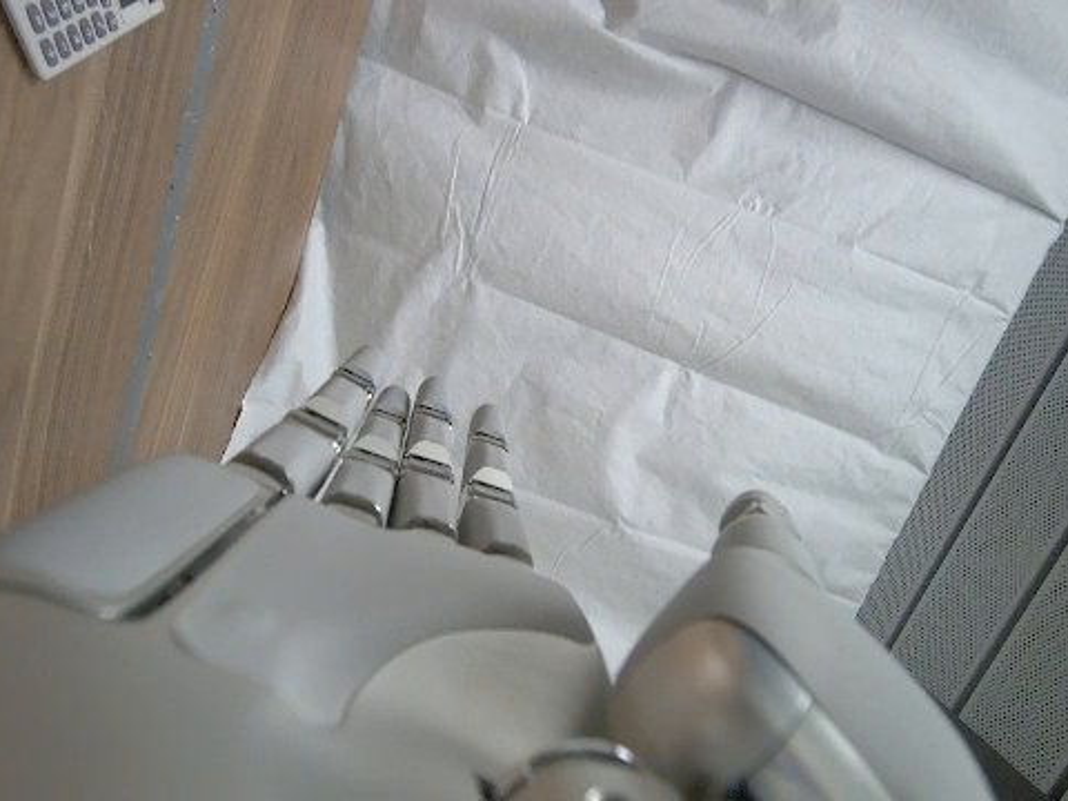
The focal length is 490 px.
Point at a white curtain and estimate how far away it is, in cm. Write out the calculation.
Position in the image: (737, 245)
Edges: (363, 51), (980, 375)
Span in the image = √((980 − 363)² + (375 − 51)²) = 697 px
Actual span ≈ 85.3 cm
Distance from the camera = focal length × actual span ÷ span in the image = 490 × 85.3 ÷ 697 = 60.0 cm
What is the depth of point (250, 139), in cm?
39.9
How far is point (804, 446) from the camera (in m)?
0.664
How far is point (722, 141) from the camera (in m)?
0.581
